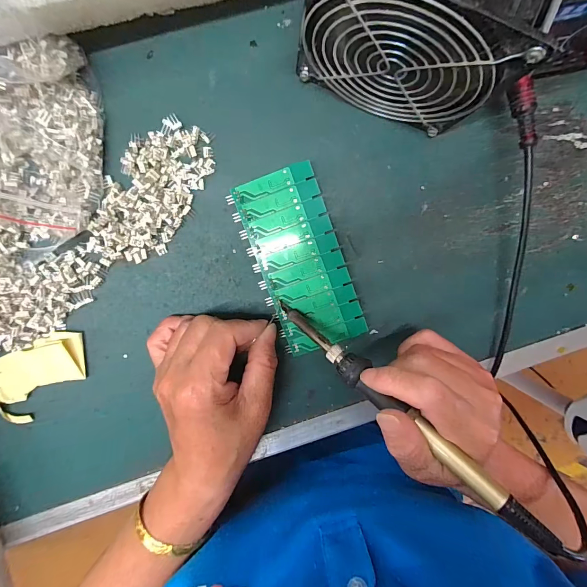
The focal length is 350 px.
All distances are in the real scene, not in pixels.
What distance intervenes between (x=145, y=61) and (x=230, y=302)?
0.187m

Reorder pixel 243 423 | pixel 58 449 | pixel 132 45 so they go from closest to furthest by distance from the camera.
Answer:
pixel 243 423 → pixel 132 45 → pixel 58 449

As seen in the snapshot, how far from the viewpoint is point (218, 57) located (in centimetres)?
25.7

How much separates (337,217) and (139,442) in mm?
245

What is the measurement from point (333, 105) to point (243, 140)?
0.242 feet

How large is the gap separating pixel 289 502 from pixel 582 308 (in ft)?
0.964

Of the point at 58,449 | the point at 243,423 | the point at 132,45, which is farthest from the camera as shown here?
the point at 58,449

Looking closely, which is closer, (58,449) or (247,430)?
(247,430)

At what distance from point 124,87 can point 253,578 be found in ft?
1.133

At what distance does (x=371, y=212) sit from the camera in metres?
0.278

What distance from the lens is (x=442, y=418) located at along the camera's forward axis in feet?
0.640

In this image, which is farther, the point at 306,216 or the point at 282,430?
the point at 282,430

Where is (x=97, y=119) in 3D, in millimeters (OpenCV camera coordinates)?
(-139, -123, 247)

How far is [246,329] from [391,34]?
7.46 inches

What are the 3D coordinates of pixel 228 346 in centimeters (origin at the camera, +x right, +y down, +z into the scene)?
(-4.2, 3.4, 22.3)

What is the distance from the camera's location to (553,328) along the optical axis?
297mm

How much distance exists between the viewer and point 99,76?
0.252 metres

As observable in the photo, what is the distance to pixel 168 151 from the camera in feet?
0.840

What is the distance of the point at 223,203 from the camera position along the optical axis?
0.268 m

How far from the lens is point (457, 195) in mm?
281

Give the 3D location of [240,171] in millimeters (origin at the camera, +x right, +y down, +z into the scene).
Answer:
(-41, -93, 267)

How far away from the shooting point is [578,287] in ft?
0.971

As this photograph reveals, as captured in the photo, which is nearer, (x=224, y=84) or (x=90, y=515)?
(x=224, y=84)
